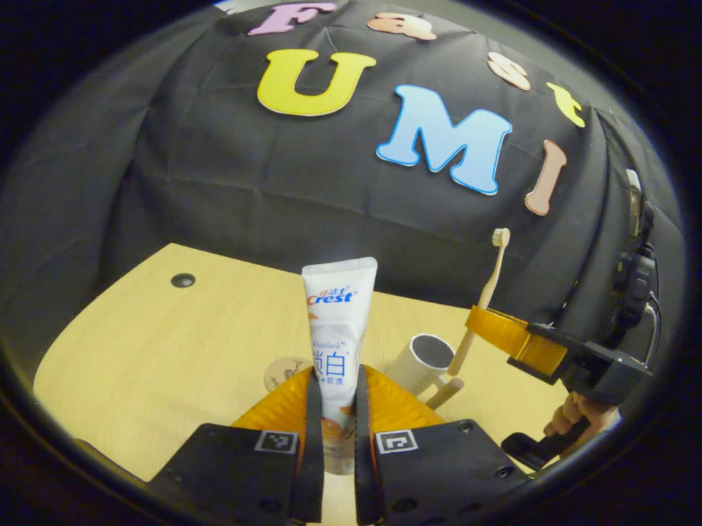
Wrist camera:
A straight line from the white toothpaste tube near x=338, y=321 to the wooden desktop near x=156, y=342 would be 0.404 m long.
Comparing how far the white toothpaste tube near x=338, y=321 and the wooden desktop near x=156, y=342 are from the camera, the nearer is the white toothpaste tube.
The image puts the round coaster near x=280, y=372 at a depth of 0.351 m.
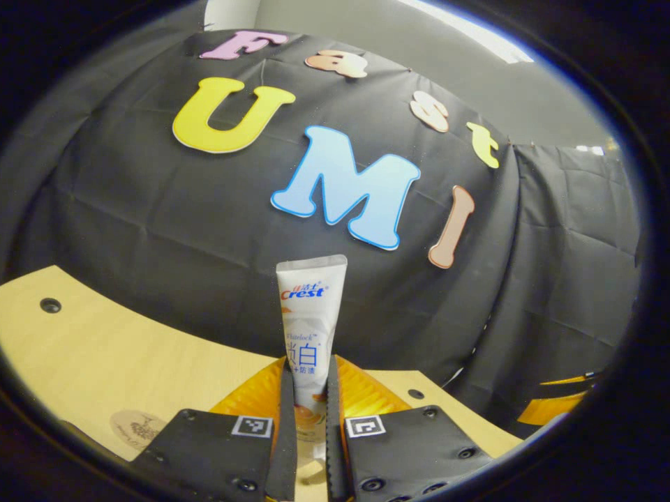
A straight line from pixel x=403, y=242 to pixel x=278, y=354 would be 0.616 m long.
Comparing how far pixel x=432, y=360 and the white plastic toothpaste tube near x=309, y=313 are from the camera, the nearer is the white plastic toothpaste tube near x=309, y=313.
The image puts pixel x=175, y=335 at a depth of 0.394 m.
